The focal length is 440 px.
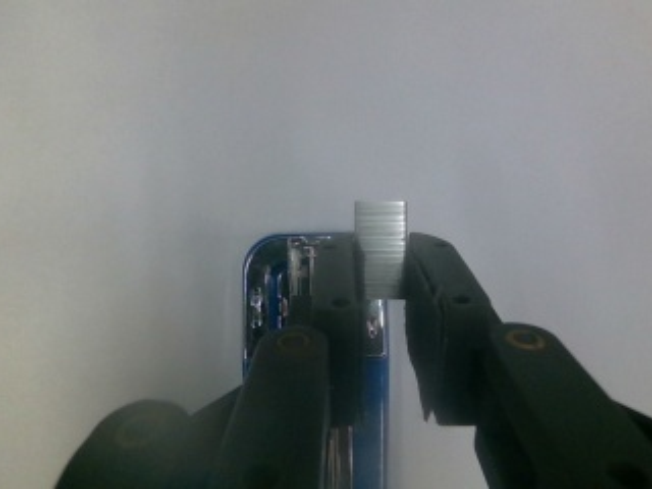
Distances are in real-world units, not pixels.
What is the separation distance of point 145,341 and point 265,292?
2.23 inches

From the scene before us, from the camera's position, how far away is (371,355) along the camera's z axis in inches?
6.67

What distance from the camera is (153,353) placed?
180 mm

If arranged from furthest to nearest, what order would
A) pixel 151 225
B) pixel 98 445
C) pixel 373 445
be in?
pixel 151 225 → pixel 373 445 → pixel 98 445

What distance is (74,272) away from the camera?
0.610ft

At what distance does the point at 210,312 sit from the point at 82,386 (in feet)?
0.191

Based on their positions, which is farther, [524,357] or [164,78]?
[164,78]

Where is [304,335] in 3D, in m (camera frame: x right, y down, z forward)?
(-0.003, 0.015, 0.073)

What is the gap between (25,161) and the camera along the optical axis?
19.4 centimetres

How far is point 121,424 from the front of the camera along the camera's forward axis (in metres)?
0.061

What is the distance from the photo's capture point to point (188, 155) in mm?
192

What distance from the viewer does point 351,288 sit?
0.268 feet

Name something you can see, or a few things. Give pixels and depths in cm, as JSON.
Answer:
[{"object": "stapler", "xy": [267, 296], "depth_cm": 16.6}]

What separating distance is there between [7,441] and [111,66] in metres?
0.161

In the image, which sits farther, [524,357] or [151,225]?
[151,225]

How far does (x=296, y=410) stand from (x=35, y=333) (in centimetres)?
17.1

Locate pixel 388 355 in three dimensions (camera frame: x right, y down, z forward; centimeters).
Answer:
(2.5, 4.4, 17.3)

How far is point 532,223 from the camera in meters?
0.183
